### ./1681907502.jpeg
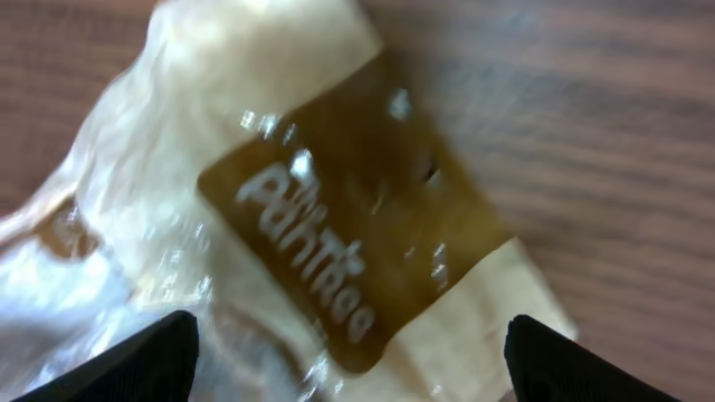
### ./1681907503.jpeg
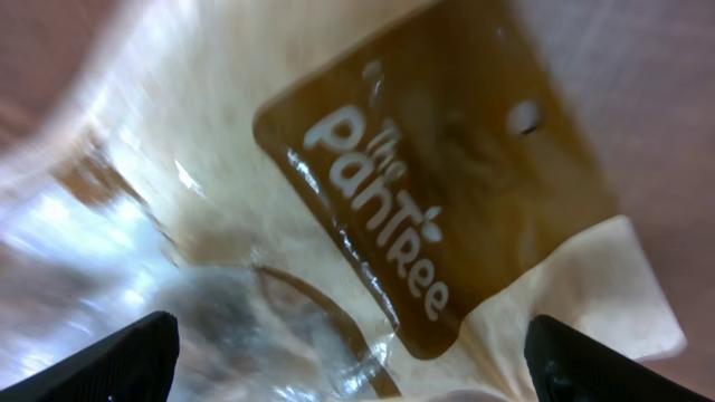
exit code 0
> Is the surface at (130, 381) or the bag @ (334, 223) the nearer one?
The surface at (130, 381)
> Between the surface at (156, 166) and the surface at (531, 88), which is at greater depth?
The surface at (156, 166)
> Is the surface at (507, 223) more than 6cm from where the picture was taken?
Yes
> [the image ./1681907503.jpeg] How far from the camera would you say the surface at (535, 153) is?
9.1cm
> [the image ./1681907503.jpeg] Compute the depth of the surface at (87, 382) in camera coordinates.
6.4cm
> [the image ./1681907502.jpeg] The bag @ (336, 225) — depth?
11.2cm
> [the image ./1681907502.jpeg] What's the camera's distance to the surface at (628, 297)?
11.6cm
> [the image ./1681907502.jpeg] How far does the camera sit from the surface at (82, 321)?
12.2cm
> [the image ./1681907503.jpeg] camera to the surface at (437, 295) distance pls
10.7cm
